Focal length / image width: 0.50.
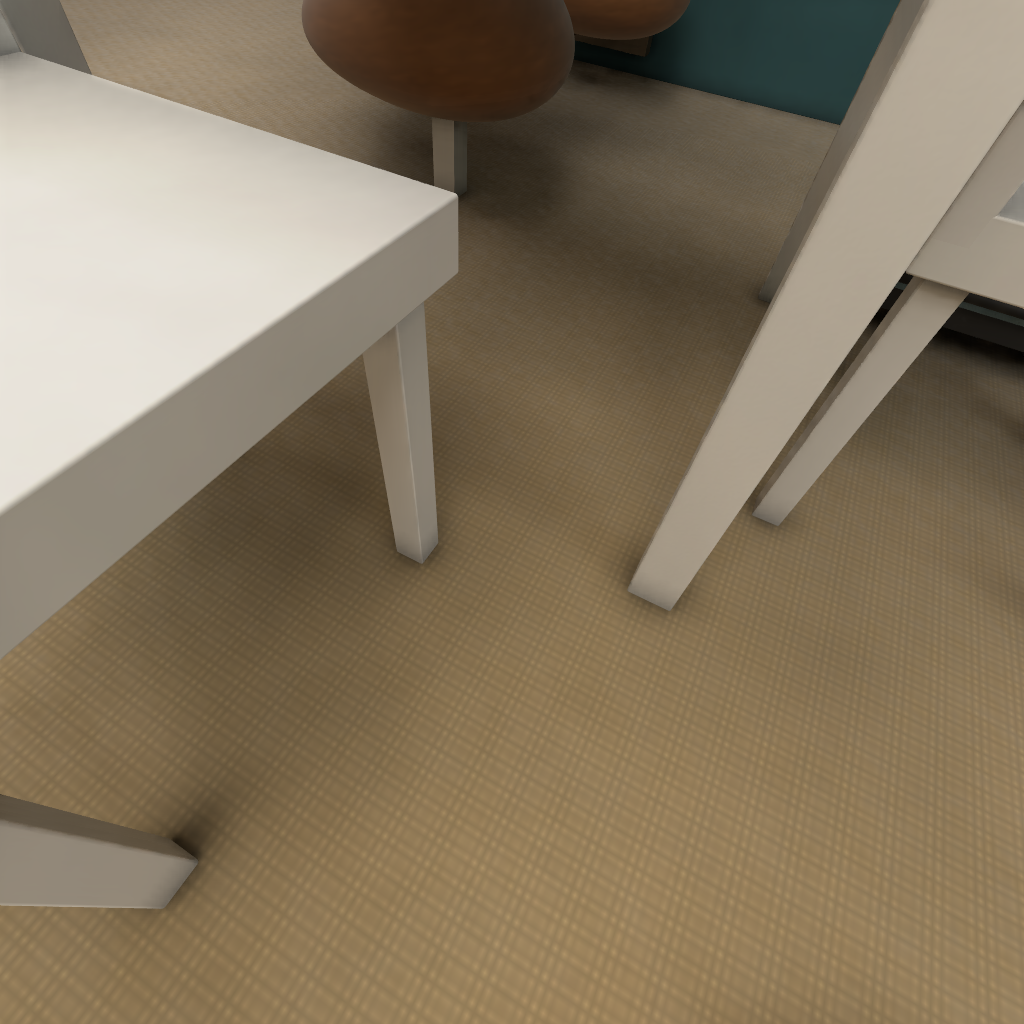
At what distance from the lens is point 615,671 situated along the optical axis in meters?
0.467

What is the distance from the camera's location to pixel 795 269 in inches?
10.13

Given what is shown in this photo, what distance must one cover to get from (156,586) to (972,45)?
23.83 inches

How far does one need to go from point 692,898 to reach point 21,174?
572 millimetres

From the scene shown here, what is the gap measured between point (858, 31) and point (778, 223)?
2.302 ft

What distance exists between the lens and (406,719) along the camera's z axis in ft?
1.410

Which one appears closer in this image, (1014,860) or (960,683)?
(1014,860)

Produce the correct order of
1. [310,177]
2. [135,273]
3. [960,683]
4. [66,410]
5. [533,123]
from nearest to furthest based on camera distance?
[66,410], [135,273], [310,177], [960,683], [533,123]

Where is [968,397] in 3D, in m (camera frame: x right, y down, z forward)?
(0.628, -0.157, 0.740)

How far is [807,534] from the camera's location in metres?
0.574

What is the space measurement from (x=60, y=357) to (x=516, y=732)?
1.220ft

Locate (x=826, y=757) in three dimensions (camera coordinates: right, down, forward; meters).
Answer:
(0.256, 0.199, 0.437)

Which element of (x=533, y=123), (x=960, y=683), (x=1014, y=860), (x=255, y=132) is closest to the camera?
(x=255, y=132)

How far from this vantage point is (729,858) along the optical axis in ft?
1.277

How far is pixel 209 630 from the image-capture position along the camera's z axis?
1.513 feet

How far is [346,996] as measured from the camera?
1.082ft

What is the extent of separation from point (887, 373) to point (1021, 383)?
565mm

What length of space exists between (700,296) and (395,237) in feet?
2.363

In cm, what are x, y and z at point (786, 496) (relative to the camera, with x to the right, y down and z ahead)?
(27.8, -1.6, 54.4)

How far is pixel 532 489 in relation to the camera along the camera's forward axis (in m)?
0.582

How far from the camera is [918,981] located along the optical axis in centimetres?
35.6

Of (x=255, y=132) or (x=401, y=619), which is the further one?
(x=401, y=619)
